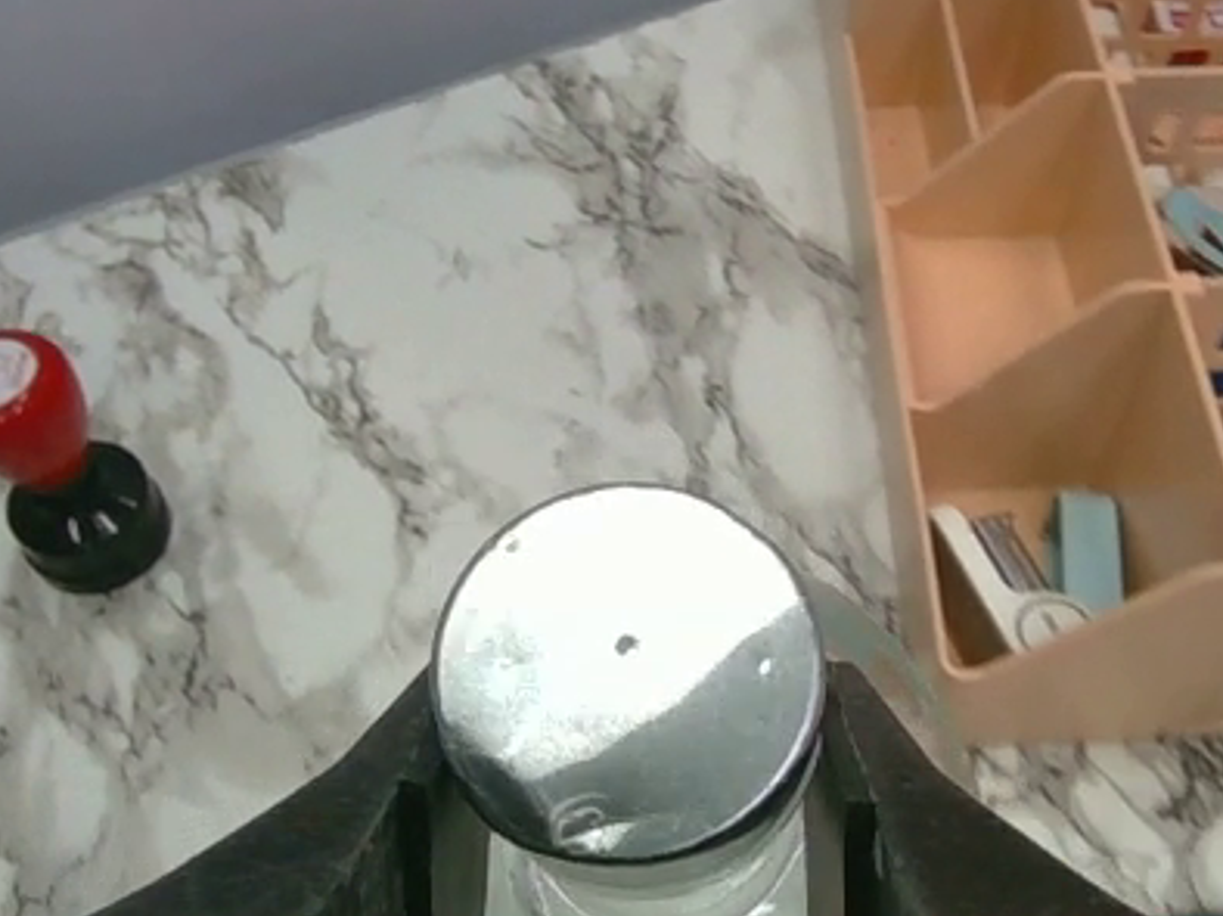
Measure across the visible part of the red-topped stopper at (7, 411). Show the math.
Actual size: about 3.7 cm
Edges: (7, 330), (7, 476)
Size in pixels = 476 - 330 = 146 px
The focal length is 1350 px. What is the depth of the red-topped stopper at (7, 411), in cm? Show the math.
Distance = focal length * actual size / size in pixels = 1350 * 3.7 / 146 = 34.2 cm
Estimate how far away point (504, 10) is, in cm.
54.0
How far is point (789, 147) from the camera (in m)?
0.489
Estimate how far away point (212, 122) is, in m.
0.514
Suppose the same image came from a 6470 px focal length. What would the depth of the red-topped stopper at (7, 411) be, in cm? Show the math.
Distance = focal length * actual size / size in pixels = 6470 * 3.7 / 146 = 164.0 cm
